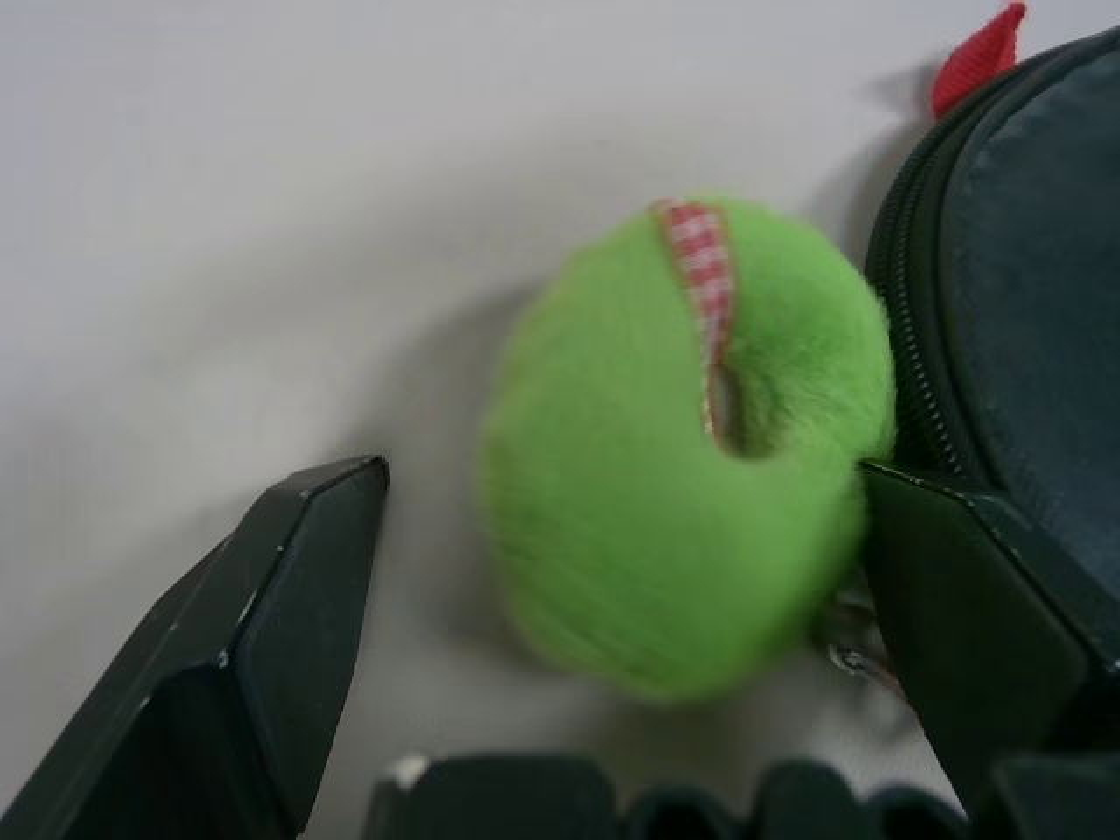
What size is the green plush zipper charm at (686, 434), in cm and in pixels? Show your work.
Real size ≈ 6.7 cm
Endpoints: (606, 678), (762, 209)
Size in pixels = √((762 - 606)² + (678 - 209)²) = 494 px
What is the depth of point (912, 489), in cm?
8.2
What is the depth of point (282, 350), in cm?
11.1
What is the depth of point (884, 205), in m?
0.129
